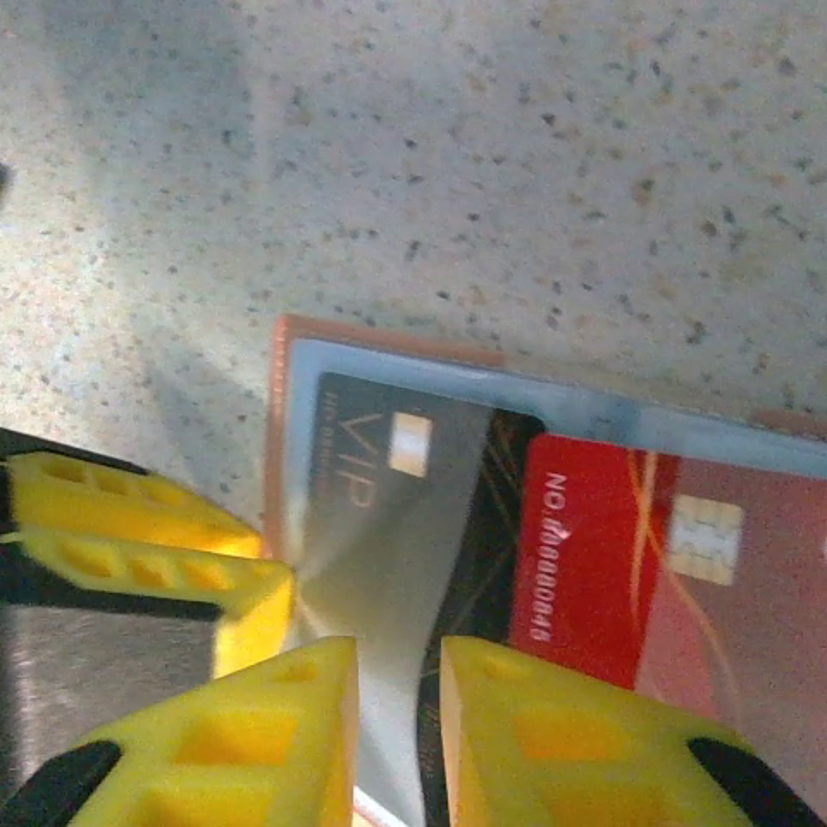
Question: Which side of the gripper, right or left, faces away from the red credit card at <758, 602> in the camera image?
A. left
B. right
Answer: A

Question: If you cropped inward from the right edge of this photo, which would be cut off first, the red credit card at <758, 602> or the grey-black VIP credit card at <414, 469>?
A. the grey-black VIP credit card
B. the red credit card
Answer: B

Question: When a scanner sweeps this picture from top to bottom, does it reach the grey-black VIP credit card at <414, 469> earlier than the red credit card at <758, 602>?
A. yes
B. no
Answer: A

